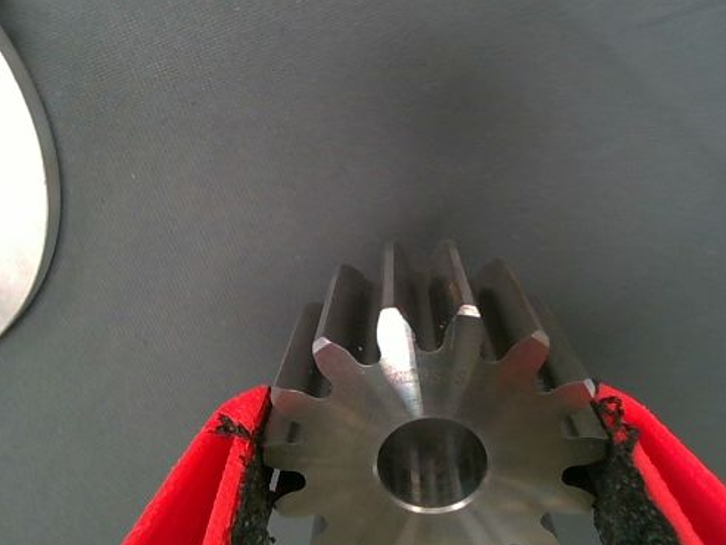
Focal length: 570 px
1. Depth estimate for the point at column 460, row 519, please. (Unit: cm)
8.3
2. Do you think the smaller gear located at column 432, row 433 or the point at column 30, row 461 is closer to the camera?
smaller gear located at column 432, row 433
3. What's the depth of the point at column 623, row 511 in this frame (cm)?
7.5
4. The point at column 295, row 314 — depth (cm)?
16.4
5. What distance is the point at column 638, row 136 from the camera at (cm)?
14.0
